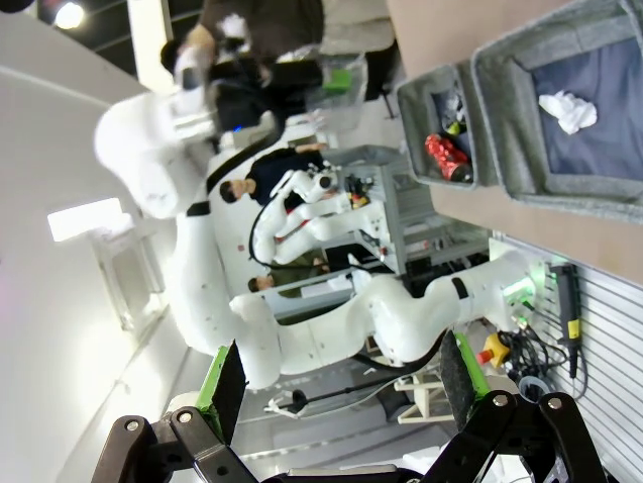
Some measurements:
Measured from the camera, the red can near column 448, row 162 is 70.5 centimeters away.
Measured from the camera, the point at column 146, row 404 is 221.6 centimeters away.
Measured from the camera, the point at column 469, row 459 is 7.8 centimeters away.
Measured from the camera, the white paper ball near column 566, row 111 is 36.5 centimeters away.
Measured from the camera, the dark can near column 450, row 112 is 63.5 centimeters away.
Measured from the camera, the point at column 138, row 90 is 355.3 centimeters away.
